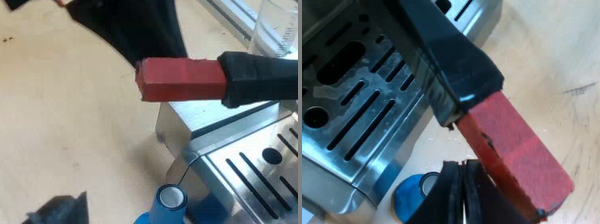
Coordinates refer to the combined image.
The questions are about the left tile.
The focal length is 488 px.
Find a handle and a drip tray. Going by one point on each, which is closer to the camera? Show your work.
Handle: at (280, 79), depth ~ 27.7 cm
Drip tray: at (295, 179), depth ~ 41.9 cm
Depths: 27.7 < 41.9
Answer: handle
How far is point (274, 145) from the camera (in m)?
0.441
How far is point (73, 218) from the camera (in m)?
0.098
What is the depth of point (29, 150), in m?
0.446
